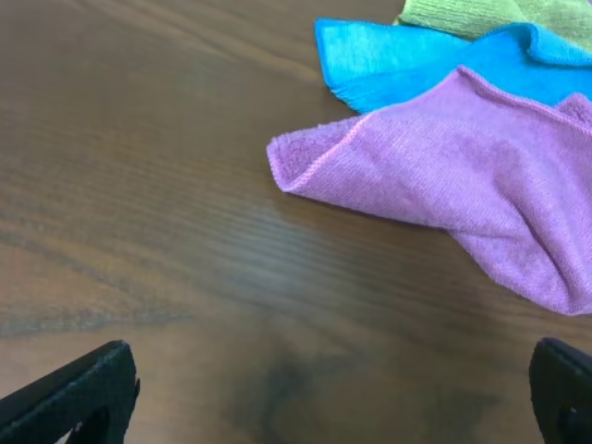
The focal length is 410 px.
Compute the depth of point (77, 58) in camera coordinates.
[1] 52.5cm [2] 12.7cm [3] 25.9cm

[3] 25.9cm

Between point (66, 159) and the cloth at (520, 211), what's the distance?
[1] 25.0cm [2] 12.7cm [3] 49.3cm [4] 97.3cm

[1] 25.0cm

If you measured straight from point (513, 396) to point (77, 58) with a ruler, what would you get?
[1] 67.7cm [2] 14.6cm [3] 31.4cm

[3] 31.4cm

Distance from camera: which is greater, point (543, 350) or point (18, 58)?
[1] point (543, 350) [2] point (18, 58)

[2] point (18, 58)

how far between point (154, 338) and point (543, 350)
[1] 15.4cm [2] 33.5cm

[1] 15.4cm

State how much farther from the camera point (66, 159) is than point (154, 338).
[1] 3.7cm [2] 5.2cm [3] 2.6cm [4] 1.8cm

[1] 3.7cm

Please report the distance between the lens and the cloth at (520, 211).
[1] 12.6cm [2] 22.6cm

[2] 22.6cm

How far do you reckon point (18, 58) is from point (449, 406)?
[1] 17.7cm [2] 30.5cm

[2] 30.5cm

